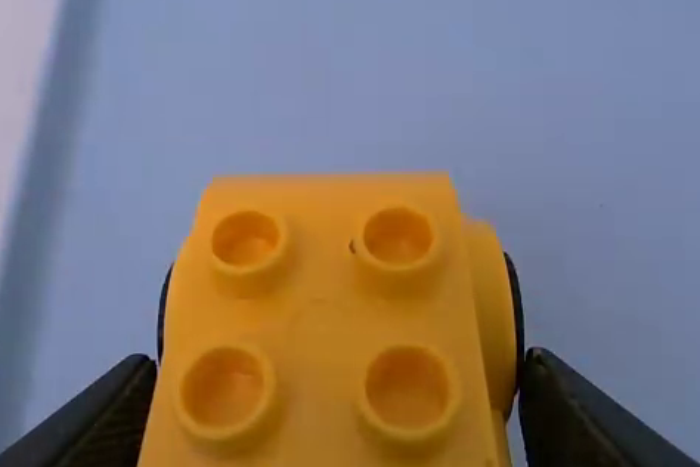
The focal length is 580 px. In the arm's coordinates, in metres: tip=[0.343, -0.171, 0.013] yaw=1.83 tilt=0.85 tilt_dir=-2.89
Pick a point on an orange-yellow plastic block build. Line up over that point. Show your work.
Orange-yellow plastic block build: at (319, 306)
Going straight down, the gripper lands at: (336, 384)
Error right in the image ≈ -0.002 m
Error up in the image ≈ 0.009 m
Image right, in the arm's axes = (cos(yaw), sin(yaw)) = (cos(1.83), sin(1.83)) = (-0.256, 0.967)
Image up, in the arm's axes = (-sin(yaw), cos(yaw)) = (-0.967, -0.256)
Move = error right × image right + error up × image up = -0.002 × (-0.256, 0.967) + 0.009 × (-0.967, -0.256) = (-0.008, -0.004) m
Goal = tip + move = (0.343, -0.171) + (-0.008, -0.004) = (0.335, -0.175) m
Distance to move = √((-0.008)² + (-0.004)²) = 0.009 m
Lined up before the move (within 0.02 m)? 0.009 < 0.02, so yes
